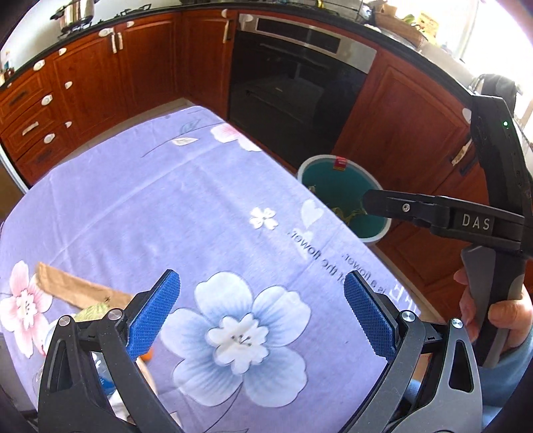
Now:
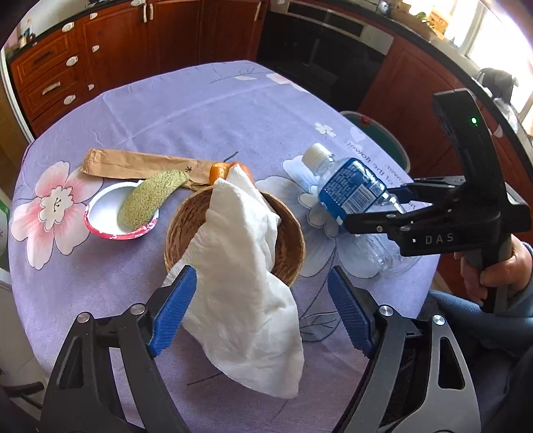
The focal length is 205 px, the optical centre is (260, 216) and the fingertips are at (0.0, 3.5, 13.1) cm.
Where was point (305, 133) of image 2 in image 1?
[234, 232]
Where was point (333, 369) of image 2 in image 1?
out of view
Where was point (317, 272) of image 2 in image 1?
[220, 403]
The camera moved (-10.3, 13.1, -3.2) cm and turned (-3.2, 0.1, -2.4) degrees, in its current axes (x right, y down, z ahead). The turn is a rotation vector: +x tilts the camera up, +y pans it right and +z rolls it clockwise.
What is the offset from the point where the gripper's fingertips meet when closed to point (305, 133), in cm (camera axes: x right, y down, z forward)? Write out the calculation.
Match in image 1: (234, 232)
Lens distortion: too large to triangulate
Depth ≈ 28.9 cm
Right of the camera ≈ 7.0 cm
Down from the camera ≈ -12.6 cm
From the fingertips = (right, down, depth) - fingertips = (7.0, -12.6, 28.9) - (0.0, 3.5, 13.1) = (7.0, -16.1, 15.8) cm
Between the fingers? no
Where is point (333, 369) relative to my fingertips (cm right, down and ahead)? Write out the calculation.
Match in image 1: out of view, so can't triangulate
Depth ≈ 13.6 cm
Right of the camera ≈ 6.6 cm
Down from the camera ≈ 13.8 cm
From the fingertips = (right, down, depth) - fingertips = (6.6, 13.8, 13.6) - (0.0, 3.5, 13.1) = (6.6, 10.3, 0.5) cm
Between the fingers? no
